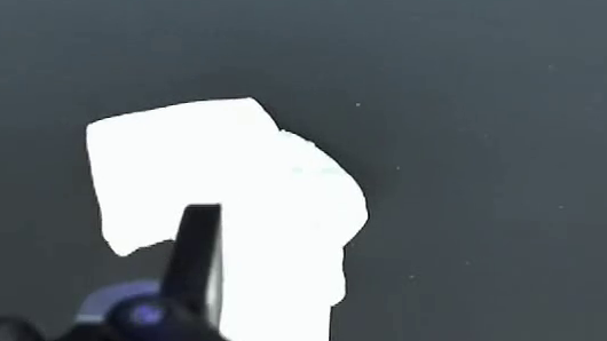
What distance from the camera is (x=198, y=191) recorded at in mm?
619

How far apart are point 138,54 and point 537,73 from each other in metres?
0.292

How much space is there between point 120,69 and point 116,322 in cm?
50.2

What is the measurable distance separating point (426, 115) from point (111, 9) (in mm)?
240

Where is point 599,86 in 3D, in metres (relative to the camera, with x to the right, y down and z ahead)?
(0.221, -0.063, 0.627)

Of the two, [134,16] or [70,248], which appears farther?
[70,248]

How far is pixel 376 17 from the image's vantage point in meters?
0.595

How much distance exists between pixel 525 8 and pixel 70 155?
1.138 ft

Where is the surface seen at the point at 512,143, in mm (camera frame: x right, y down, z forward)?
(159, -21, 639)

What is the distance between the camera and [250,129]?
1.984ft

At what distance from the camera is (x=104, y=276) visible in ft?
2.148

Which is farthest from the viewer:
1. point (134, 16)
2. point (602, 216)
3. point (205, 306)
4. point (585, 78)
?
point (602, 216)

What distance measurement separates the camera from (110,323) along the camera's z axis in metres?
0.114

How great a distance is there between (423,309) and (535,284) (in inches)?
3.68

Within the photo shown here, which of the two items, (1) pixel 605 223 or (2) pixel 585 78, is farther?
(1) pixel 605 223

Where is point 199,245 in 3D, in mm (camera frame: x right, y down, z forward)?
(-17, 12, 137)

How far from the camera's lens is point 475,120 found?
63.0 centimetres

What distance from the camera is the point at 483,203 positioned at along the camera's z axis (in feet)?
2.154

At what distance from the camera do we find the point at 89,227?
0.639m

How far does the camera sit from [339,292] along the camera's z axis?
0.664 metres

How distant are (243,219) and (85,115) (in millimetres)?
138

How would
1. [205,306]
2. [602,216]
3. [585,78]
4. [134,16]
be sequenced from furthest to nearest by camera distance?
[602,216] > [585,78] > [134,16] > [205,306]

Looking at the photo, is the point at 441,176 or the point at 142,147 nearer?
the point at 142,147
